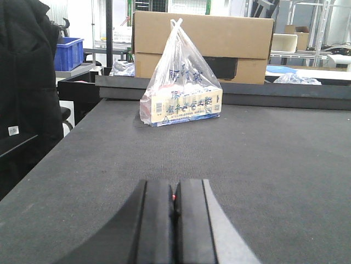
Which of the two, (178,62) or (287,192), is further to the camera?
(178,62)

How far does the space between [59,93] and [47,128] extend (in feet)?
1.04

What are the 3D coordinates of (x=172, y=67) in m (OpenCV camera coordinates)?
(0.010, -0.136, 0.704)

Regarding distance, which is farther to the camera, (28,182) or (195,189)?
(28,182)

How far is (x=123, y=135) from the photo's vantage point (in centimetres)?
62.8

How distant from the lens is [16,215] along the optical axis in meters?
0.36

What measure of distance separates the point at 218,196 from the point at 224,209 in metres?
0.03

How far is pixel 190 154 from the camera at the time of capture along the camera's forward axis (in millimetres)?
548

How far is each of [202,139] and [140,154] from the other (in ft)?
0.52

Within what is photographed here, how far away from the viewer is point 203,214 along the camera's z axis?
87 mm

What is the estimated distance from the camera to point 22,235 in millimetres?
323

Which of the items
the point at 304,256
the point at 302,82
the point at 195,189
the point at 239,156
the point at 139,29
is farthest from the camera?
the point at 302,82

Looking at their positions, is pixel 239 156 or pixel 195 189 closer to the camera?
pixel 195 189

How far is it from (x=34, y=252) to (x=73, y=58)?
1.33 metres

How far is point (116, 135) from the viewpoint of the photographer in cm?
62.6

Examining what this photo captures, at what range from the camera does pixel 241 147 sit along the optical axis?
23.45 inches

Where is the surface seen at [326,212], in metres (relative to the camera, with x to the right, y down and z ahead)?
(0.225, 0.133, 0.389)

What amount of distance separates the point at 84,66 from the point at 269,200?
136.8 cm

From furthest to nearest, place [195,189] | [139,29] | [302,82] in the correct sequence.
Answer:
[302,82] > [139,29] > [195,189]

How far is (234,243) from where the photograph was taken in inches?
2.92

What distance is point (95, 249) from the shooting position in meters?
0.07

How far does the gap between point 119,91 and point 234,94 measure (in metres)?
0.39

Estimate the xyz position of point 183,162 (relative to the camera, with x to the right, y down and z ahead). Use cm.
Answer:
(2.7, 8.1, 51.5)
